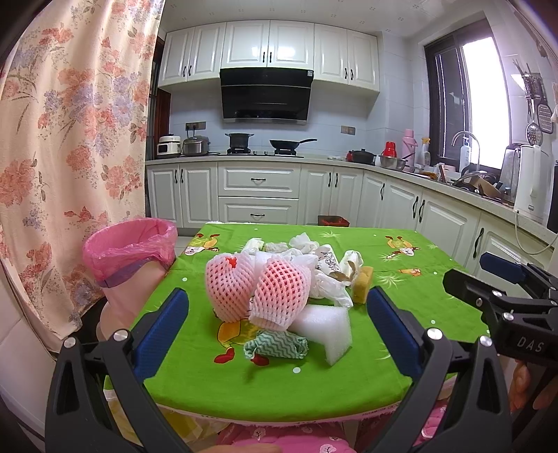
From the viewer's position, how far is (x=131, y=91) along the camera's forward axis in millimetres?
518

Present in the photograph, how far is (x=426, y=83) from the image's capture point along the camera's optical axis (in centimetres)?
137.4

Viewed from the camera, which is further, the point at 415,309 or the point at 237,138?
the point at 237,138

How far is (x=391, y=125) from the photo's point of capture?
67.92 inches

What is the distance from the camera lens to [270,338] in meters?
0.25

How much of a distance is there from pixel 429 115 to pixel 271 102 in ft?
5.29

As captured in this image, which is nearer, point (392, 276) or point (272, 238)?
point (392, 276)

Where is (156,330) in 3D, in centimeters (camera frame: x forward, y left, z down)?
(7.6, 5.3, 4.5)

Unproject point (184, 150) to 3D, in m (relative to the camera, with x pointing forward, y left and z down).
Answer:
(1.940, 0.951, -0.806)

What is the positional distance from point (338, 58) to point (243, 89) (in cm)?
103.2

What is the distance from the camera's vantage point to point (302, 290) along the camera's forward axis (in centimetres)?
29.8

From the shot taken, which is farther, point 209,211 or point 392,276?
point 209,211

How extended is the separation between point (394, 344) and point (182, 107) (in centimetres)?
275.1

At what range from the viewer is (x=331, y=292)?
13.28 inches

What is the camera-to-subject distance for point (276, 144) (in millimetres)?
1959

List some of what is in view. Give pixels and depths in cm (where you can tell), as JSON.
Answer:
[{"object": "floral curtain", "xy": [70, 139]}, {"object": "pink bag", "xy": [131, 251], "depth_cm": 33.7}, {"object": "yellow sponge", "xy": [363, 282], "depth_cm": 34.5}, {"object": "green tablecloth", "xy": [401, 296], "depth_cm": 37.2}, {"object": "green-striped wrapper", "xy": [276, 345], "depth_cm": 24.9}]

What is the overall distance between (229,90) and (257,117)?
0.44m

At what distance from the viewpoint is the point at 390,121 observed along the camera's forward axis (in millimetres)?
1712
